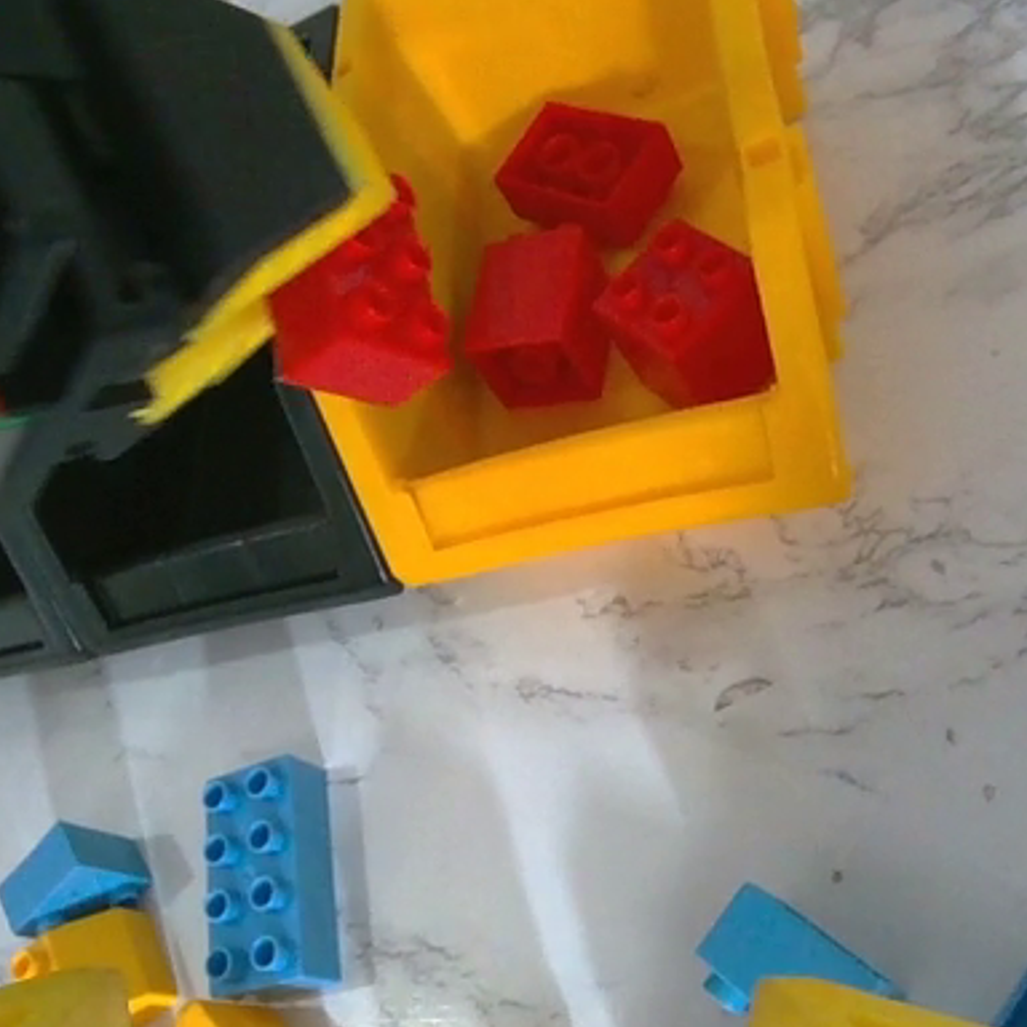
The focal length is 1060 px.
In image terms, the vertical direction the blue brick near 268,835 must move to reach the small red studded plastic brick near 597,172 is up.
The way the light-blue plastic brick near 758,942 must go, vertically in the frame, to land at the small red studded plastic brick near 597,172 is up.
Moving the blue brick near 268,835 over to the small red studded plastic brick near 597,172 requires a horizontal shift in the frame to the right.
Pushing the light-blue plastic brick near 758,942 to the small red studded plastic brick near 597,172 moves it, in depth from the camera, farther
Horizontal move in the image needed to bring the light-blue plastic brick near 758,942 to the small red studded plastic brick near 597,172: left.
